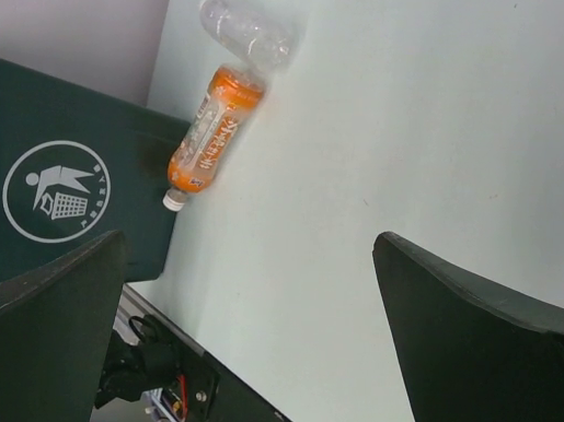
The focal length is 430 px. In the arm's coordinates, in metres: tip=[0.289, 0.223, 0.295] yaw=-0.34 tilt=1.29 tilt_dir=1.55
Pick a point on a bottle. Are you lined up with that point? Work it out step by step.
Bottle: pixel (252, 35)
Where the gripper would land if it went straight down: (515, 270)
Error right in the image ≈ -0.209 m
Error up in the image ≈ 0.277 m
Image right, in the arm's axes = (cos(yaw), sin(yaw)) = (cos(-0.34), sin(-0.34)) = (0.943, -0.333)
Image up, in the arm's axes = (-sin(yaw), cos(yaw)) = (0.333, 0.943)
Move = error right · image right + error up · image up = -0.209 · (0.943, -0.333) + 0.277 · (0.333, 0.943) = (-0.105, 0.331) m
New position = tip + move = (0.289, 0.223) + (-0.105, 0.331) = (0.184, 0.554) m
Distance to move = √((-0.105)² + 0.331²) = 0.347 m
Lined up (within 0.02 m)? 0.347 ≥ 0.02, so no
